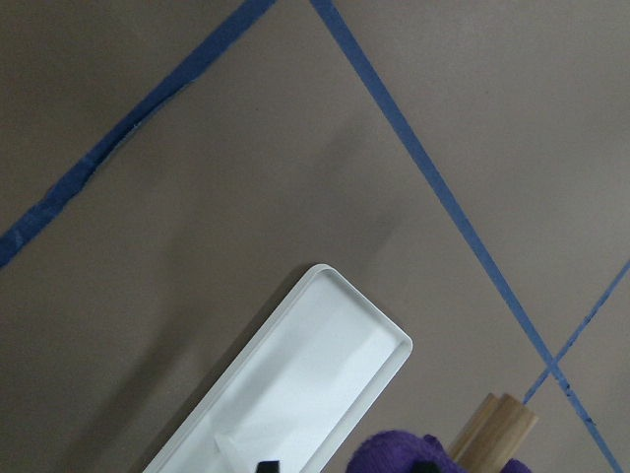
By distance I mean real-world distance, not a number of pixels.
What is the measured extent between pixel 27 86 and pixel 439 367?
321 millimetres

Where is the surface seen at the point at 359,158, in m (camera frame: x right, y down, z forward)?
(0.026, -0.048, 0.272)

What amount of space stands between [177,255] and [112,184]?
1.86 inches

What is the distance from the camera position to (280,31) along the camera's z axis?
229mm

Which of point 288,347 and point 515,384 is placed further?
point 515,384

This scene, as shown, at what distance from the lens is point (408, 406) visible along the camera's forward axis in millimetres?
355

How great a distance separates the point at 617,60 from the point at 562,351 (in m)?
0.261

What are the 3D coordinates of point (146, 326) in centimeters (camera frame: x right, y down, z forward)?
(-8.8, 4.5, 23.8)

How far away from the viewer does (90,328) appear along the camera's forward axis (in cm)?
22.5

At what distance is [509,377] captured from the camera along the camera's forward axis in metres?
0.408

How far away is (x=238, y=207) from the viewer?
0.801 feet

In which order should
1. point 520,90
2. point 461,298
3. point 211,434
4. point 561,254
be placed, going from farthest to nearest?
point 561,254, point 461,298, point 520,90, point 211,434

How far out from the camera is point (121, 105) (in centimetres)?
20.5

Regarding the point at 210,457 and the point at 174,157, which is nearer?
the point at 174,157

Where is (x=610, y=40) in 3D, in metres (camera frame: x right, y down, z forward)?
(0.226, -0.152, 0.348)

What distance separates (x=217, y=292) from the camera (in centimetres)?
25.2

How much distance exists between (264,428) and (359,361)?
76 mm

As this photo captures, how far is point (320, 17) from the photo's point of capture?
237 mm

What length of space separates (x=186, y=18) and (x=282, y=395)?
0.719 feet

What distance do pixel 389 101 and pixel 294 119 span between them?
0.062 meters

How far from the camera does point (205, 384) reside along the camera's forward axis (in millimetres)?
264

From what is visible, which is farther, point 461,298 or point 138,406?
point 461,298

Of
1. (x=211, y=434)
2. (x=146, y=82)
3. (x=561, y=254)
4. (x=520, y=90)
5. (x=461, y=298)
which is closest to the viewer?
(x=146, y=82)
